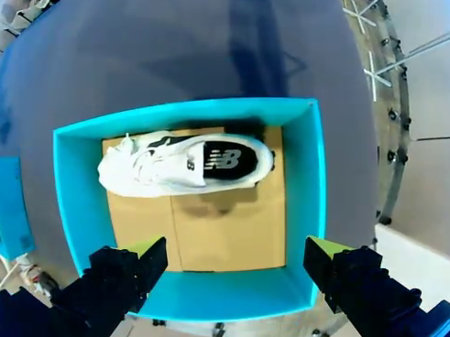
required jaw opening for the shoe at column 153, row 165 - 7cm
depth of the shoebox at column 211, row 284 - 31cm
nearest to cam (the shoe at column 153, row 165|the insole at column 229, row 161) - the shoe
